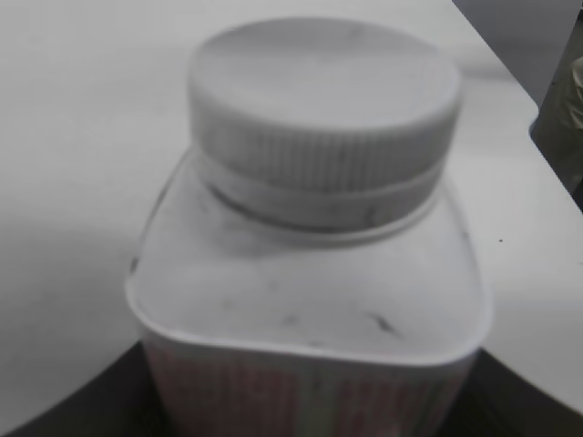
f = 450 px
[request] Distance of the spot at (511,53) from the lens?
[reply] 52.5 cm.
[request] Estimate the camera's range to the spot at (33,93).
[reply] 22.4 cm.
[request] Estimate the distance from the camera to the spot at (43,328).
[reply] 13.6 cm.
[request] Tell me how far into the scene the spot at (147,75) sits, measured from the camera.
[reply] 26.2 cm.
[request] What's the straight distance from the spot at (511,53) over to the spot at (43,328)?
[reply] 55.3 cm.
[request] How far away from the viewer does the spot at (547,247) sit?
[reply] 22.3 cm.
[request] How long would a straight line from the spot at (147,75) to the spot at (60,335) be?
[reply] 17.2 cm.
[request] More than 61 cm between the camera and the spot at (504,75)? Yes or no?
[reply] No.
